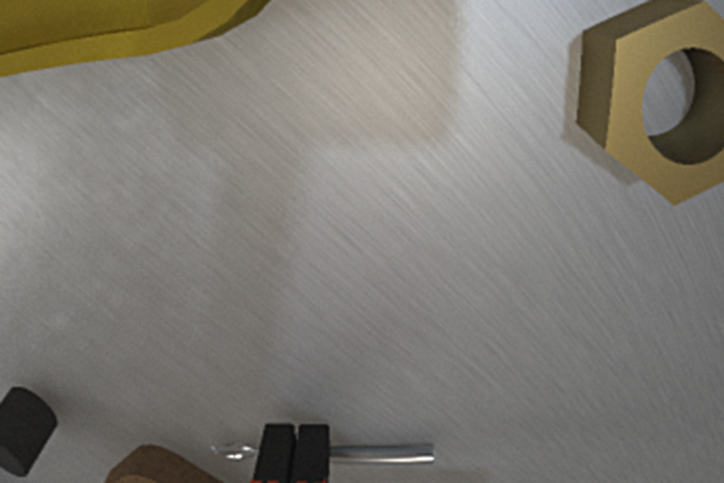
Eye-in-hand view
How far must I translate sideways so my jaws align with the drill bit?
Right by 0.6in
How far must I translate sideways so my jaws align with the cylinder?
Left by 4.5in
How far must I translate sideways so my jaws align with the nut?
Right by 3.4in
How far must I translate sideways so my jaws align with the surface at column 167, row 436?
Left by 2.1in
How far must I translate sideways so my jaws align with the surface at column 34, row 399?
Left by 4.5in
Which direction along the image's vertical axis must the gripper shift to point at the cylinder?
Down
